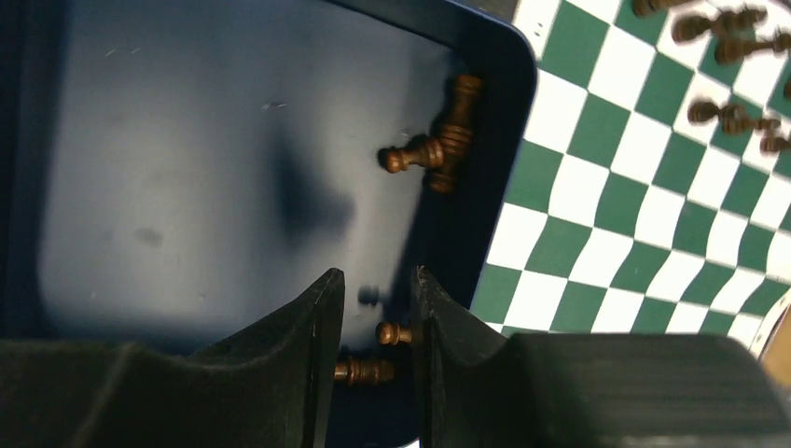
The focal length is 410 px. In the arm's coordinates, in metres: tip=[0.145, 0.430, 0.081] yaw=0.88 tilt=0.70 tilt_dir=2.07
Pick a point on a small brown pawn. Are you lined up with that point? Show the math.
Small brown pawn: pixel (394, 333)
Where the gripper would land if lowered straight down: (343, 236)
Error right in the image ≈ 0.019 m
Error up in the image ≈ -0.044 m
Image right, in the arm's axes = (cos(yaw), sin(yaw)) = (cos(0.88), sin(0.88)) = (0.637, 0.771)
Image up, in the arm's axes = (-sin(yaw), cos(yaw)) = (-0.771, 0.637)
Move = error right × image right + error up × image up = 0.019 × (0.637, 0.771) + (-0.044) × (-0.771, 0.637) = (0.046, -0.013) m
Goal = tip + move = (0.145, 0.430) + (0.046, -0.013) = (0.191, 0.417) m
Distance to move = √(0.046² + (-0.013)²) = 0.048 m
Lined up (within 0.02 m)? 0.048 ≥ 0.02, so no
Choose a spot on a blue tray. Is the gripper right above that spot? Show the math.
Blue tray: pixel (201, 116)
Where the gripper would land if lowered straight down: (343, 236)
Error right in the image ≈ -0.059 m
Error up in the image ≈ 0.059 m
Image right, in the arm's axes = (cos(yaw), sin(yaw)) = (cos(0.88), sin(0.88)) = (0.637, 0.771)
Image up, in the arm's axes = (-sin(yaw), cos(yaw)) = (-0.771, 0.637)
Move = error right × image right + error up × image up = -0.059 × (0.637, 0.771) + 0.059 × (-0.771, 0.637) = (-0.083, -0.008) m
Goal = tip + move = (0.145, 0.430) + (-0.083, -0.008) = (0.062, 0.422) m
Distance to move = √((-0.083)² + (-0.008)²) = 0.083 m
Lined up (within 0.02 m)? 0.083 ≥ 0.02, so no
